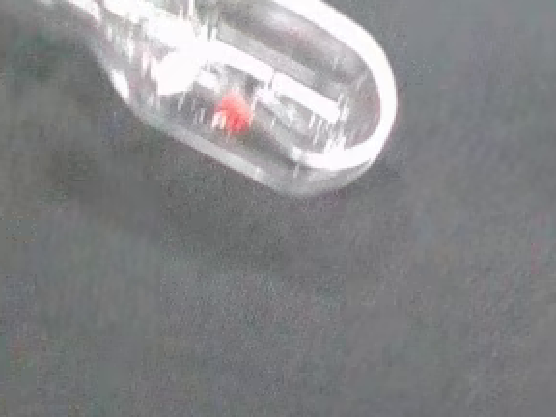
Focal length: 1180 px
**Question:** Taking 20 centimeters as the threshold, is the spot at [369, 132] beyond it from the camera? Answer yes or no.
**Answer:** yes

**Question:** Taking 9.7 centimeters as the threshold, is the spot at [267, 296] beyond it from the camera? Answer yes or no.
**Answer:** yes

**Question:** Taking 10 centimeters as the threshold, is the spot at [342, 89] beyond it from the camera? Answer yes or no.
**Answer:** yes

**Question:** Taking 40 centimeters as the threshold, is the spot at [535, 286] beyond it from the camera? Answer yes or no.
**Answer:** no

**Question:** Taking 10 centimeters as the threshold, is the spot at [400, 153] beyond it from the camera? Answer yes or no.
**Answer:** yes

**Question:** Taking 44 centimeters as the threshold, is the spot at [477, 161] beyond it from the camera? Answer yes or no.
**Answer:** no

